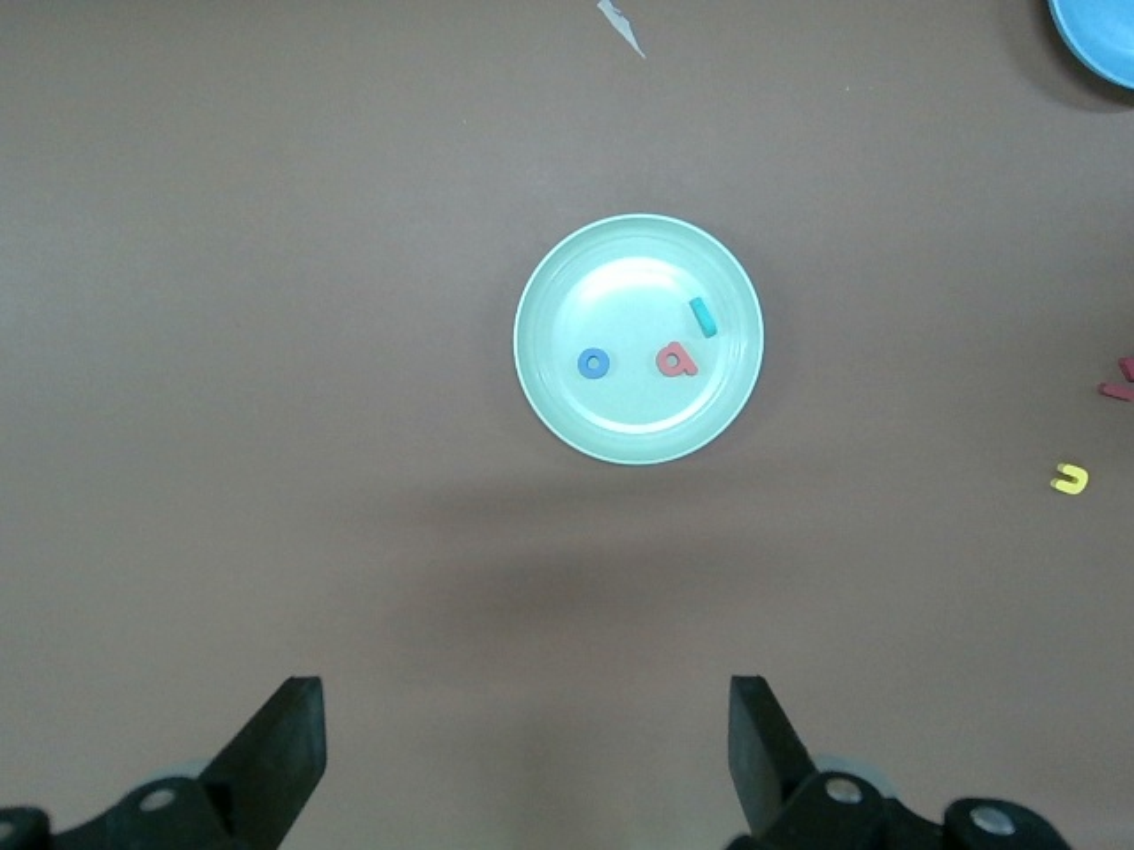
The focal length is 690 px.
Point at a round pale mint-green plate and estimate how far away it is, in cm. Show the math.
Location: (635, 284)
Opposite edges: (514, 339), (762, 339)
Span in the image = 762 - 514 = 248 px
Physical span ~ 19.6 cm
Depth = focal length * physical span / span in the image = 690 * 19.6 / 248 = 54.5 cm
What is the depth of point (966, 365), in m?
0.566
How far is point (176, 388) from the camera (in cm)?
57.9
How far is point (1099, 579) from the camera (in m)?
0.592
